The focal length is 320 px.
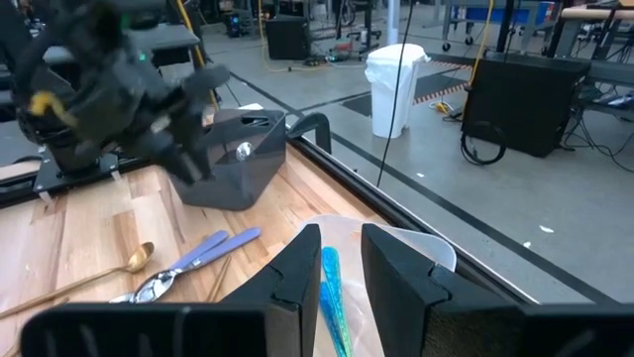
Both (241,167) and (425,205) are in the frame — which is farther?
(425,205)

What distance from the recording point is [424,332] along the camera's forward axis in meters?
0.067

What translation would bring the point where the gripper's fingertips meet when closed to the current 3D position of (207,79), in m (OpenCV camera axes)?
(-0.114, -0.114, 0.196)

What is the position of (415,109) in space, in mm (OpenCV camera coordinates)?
(885, -625, 2860)

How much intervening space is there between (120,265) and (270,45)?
4.481 metres

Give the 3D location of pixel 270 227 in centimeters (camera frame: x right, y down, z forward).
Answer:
(-6.2, 6.5, 43.7)

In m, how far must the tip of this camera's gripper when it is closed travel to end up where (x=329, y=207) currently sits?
0.357

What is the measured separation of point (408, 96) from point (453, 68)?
1903 mm

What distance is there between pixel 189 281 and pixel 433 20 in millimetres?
5954

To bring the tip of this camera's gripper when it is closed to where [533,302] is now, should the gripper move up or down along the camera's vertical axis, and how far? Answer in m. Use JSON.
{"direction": "down", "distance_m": 0.096}

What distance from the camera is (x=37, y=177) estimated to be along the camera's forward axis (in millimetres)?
542

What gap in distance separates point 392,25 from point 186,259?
4.781 metres

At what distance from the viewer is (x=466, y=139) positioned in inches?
87.08

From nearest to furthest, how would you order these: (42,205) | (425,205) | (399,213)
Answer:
(399,213), (42,205), (425,205)

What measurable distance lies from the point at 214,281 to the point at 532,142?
2241 millimetres

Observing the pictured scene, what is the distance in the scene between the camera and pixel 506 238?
148.0 centimetres

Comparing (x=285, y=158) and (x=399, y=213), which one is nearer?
(x=399, y=213)

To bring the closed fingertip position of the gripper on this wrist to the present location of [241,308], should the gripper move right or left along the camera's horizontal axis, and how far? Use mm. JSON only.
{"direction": "left", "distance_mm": 19}

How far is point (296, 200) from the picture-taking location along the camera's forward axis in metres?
0.484

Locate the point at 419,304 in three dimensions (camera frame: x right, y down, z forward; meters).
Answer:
(0.022, 0.027, 0.068)

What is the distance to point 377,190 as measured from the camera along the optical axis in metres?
0.463

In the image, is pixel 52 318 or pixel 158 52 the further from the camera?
pixel 158 52

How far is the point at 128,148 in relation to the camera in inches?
13.01

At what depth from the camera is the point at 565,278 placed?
1.280m

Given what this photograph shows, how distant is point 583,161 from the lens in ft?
6.461

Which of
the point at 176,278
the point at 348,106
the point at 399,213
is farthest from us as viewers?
the point at 348,106

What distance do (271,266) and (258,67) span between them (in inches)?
179.13
